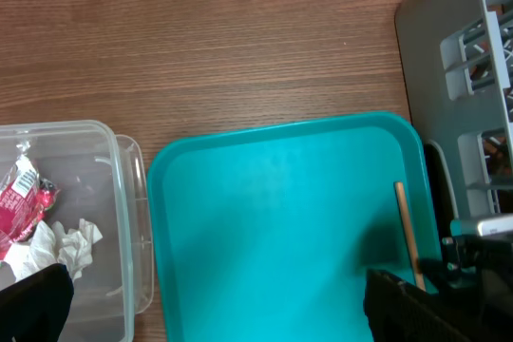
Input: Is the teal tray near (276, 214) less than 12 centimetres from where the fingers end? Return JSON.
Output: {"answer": false}
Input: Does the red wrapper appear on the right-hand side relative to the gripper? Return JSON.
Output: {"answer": false}
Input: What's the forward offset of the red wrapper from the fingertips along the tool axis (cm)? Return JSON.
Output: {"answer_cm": 17.7}
